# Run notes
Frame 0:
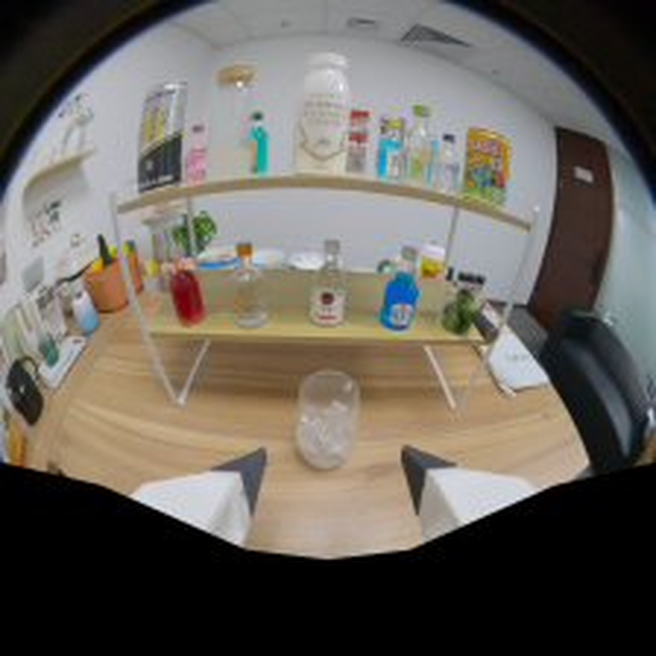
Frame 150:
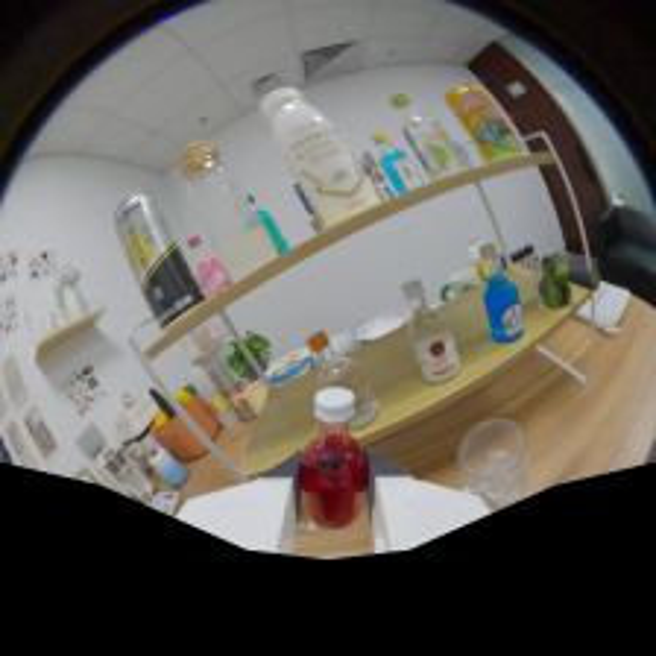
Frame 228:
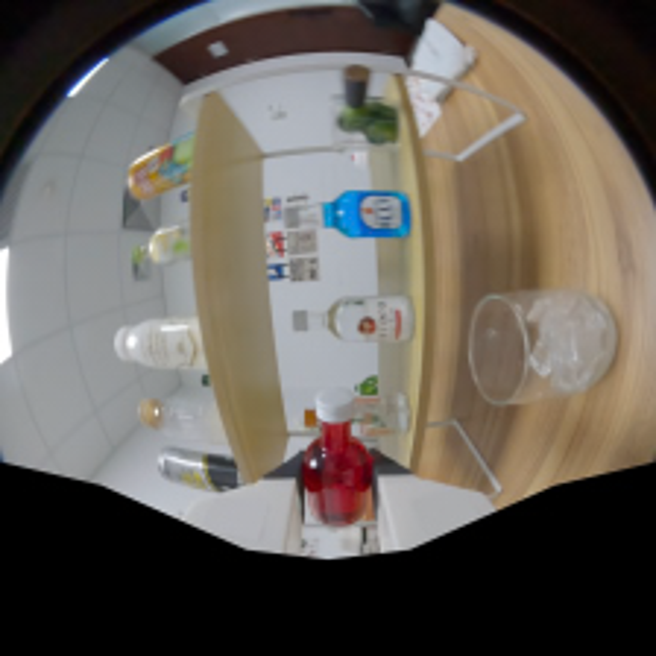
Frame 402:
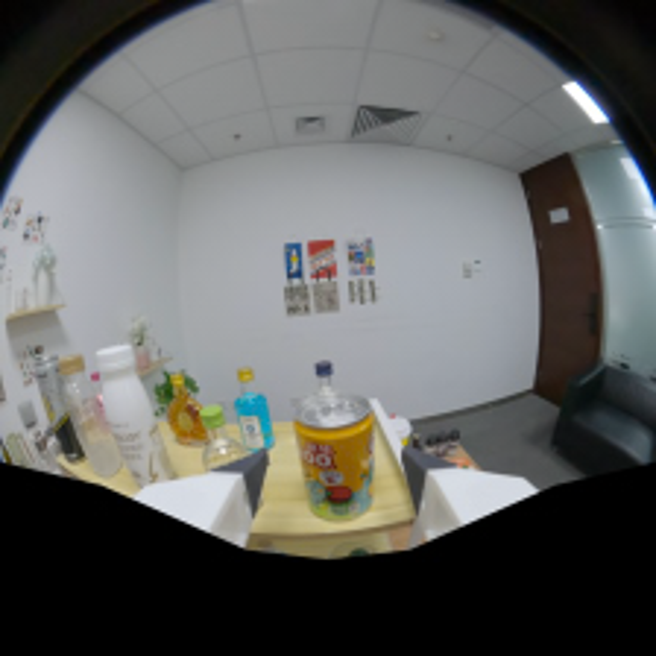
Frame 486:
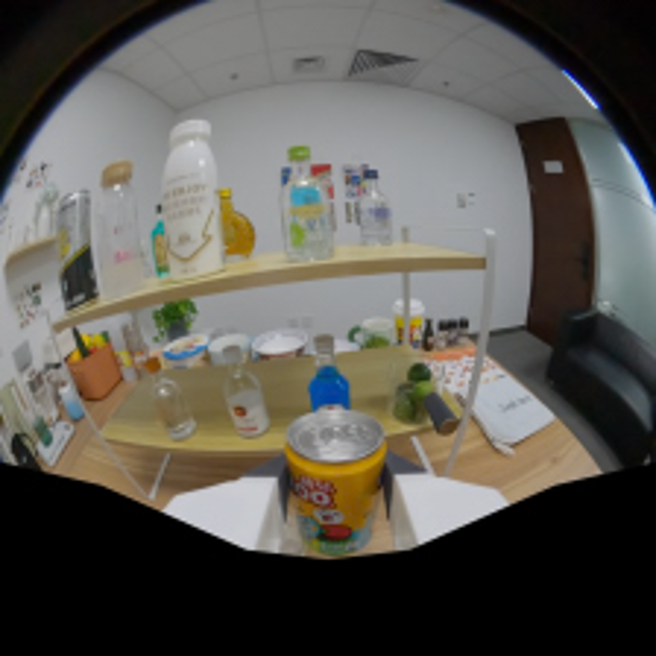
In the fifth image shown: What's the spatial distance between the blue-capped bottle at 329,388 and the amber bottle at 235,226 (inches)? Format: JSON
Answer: {"estimate_in": 8.4}
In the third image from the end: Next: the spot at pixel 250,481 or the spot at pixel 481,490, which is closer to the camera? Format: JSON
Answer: {"estimate": "spot at pixel 250,481"}
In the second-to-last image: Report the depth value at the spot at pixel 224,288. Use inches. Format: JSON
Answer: {"estimate_in": 74.7}
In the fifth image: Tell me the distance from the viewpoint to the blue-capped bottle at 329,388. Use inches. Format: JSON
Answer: {"estimate_in": 9.1}
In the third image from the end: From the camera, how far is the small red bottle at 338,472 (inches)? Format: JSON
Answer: {"estimate_in": 3.9}
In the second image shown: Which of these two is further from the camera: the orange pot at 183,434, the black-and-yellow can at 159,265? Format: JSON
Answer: {"estimate": "orange pot"}
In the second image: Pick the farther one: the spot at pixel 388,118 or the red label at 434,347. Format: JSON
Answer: {"estimate": "spot at pixel 388,118"}
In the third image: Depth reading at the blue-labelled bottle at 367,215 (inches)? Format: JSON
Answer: {"estimate_in": 6.8}
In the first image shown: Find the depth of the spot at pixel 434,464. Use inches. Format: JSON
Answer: {"estimate_in": 3.9}
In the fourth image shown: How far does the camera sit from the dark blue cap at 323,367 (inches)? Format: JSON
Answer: {"estimate_in": 10.5}
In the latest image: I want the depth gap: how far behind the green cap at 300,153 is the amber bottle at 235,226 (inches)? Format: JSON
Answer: {"estimate_in": 4.3}
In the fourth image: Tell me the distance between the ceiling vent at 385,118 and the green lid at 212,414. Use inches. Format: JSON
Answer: {"estimate_in": 83.7}
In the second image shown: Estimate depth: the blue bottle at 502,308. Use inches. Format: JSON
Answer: {"estimate_in": 7.9}
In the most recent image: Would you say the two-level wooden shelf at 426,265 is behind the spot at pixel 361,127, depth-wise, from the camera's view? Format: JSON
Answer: {"estimate": false}
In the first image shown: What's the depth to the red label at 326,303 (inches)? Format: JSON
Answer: {"estimate_in": 11.1}
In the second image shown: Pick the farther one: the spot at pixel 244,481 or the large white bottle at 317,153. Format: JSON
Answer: {"estimate": "spot at pixel 244,481"}
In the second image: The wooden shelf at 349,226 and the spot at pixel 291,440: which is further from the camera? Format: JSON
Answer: {"estimate": "spot at pixel 291,440"}
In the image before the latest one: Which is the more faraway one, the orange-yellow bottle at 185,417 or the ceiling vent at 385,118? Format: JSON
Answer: {"estimate": "ceiling vent"}
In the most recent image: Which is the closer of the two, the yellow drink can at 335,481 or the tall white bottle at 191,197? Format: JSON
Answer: {"estimate": "yellow drink can"}
